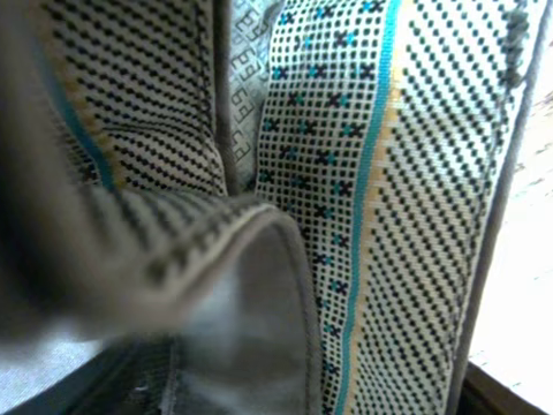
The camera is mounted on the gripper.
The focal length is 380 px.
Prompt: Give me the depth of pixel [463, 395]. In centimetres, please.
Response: 6.3 cm.

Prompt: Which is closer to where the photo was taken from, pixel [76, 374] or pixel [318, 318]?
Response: Pixel [76, 374].

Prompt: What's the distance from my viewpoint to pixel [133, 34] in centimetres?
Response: 7.1 cm.

